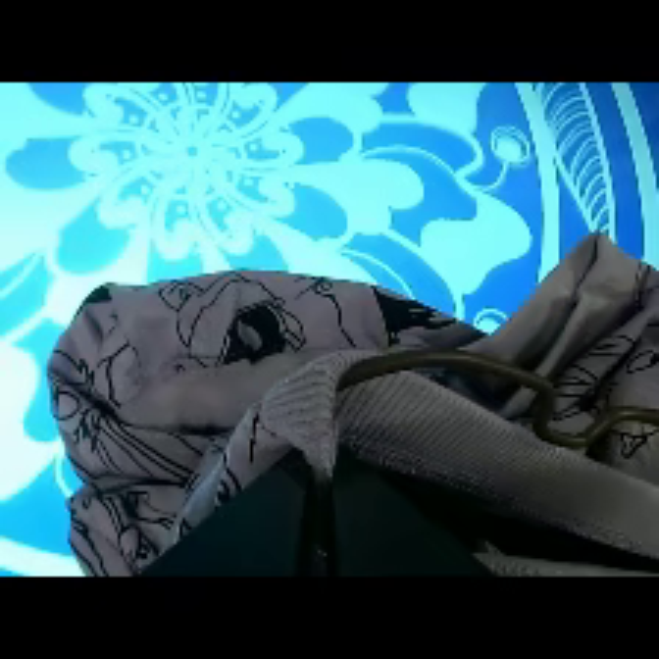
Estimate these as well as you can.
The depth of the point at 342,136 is 54.9 centimeters.
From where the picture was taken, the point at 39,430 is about 45.8 centimeters away.
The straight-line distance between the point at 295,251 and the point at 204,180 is 8.4 centimeters.
